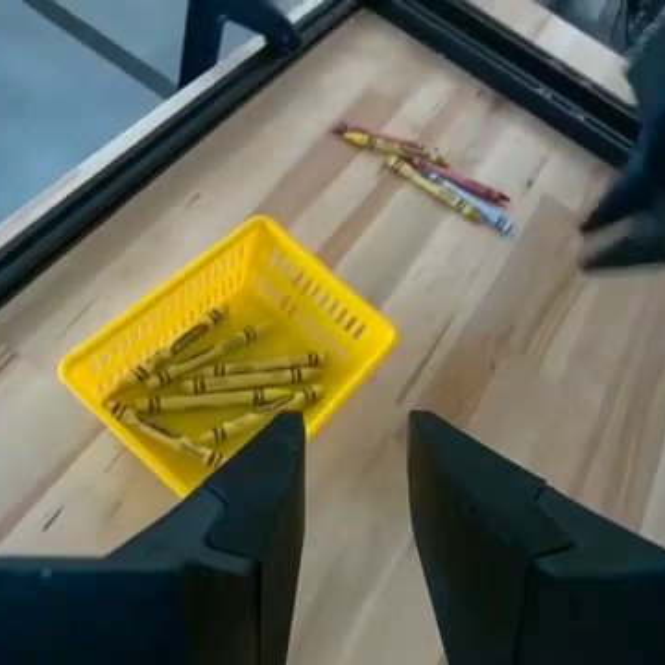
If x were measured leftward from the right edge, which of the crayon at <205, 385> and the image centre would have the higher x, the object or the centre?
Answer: the object
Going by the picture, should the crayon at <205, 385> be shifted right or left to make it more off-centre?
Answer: left
